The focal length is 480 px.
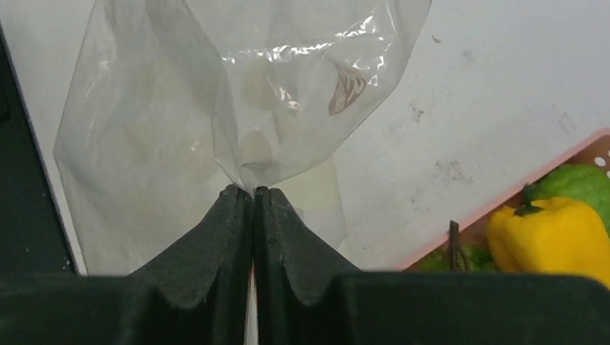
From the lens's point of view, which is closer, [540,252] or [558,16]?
[540,252]

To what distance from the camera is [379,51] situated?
15.1 centimetres

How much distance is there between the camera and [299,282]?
0.077 m

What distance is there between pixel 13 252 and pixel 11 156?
0.088 meters

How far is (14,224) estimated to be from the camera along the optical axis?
1.263 ft

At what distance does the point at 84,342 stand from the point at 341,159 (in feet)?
1.414

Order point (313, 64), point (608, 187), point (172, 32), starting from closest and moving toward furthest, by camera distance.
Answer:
1. point (313, 64)
2. point (172, 32)
3. point (608, 187)

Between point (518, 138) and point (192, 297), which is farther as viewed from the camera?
point (518, 138)

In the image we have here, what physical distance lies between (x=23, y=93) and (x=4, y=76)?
0.97 inches

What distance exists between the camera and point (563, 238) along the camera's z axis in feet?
1.131

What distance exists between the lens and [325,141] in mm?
169

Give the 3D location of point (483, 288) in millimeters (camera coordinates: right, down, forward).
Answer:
(12, 8, 35)

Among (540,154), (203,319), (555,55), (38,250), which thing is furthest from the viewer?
(555,55)

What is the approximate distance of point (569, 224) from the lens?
1.140ft

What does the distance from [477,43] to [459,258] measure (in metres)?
0.276

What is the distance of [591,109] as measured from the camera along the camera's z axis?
1.723 feet

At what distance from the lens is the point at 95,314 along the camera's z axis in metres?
0.032

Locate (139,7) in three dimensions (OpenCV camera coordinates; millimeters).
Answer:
(-74, -74, 201)

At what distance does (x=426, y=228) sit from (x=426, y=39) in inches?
8.26

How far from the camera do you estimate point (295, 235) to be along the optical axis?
10.2 centimetres

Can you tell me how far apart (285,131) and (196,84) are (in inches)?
1.86

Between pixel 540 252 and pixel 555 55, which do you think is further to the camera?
pixel 555 55

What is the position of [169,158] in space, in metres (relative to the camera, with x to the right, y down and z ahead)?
(-0.061, -0.006, 0.207)
